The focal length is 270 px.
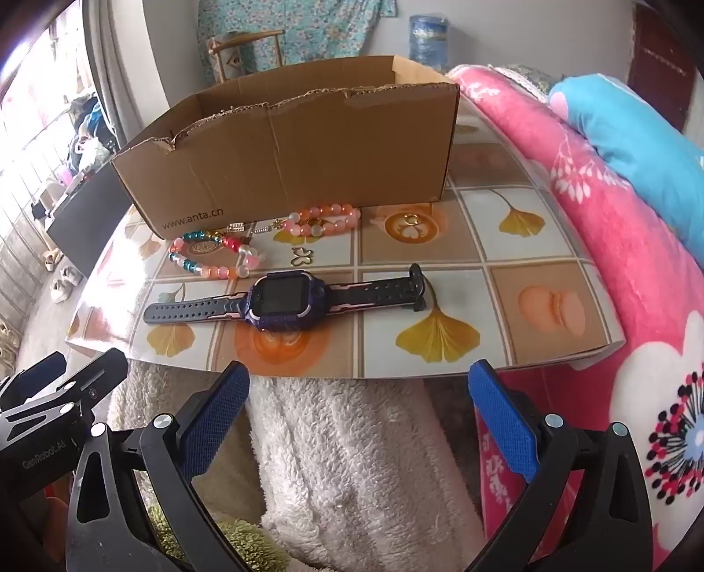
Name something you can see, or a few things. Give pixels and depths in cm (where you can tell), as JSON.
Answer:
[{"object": "gold ring", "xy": [410, 219]}, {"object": "purple watch", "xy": [285, 304], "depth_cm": 16.9}, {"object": "table", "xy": [550, 282], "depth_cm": 17.6}, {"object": "smaller pink bead bracelet", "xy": [323, 222]}, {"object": "cardboard box", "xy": [307, 145], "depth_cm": 17.9}, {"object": "small gold butterfly charm", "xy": [302, 256], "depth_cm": 20.8}]

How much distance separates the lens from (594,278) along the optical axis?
0.172 metres

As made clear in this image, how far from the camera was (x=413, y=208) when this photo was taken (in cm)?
22.9

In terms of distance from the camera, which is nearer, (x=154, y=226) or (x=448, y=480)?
(x=448, y=480)

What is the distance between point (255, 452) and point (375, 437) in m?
0.087

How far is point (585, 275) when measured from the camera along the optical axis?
0.174 meters

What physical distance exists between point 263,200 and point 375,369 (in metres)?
0.164

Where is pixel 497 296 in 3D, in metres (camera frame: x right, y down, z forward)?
(0.097, -0.002, 0.175)

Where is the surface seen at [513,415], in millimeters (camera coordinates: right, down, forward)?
(49, 36, 71)

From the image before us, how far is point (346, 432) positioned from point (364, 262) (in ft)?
0.383

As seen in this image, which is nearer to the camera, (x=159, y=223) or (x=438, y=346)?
(x=438, y=346)

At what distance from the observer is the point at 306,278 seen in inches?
6.99

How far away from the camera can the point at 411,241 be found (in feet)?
0.682

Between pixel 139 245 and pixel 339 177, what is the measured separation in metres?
0.247

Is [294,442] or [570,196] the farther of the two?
[570,196]

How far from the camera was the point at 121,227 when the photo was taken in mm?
283

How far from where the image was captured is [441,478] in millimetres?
160

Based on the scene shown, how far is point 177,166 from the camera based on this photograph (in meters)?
0.174
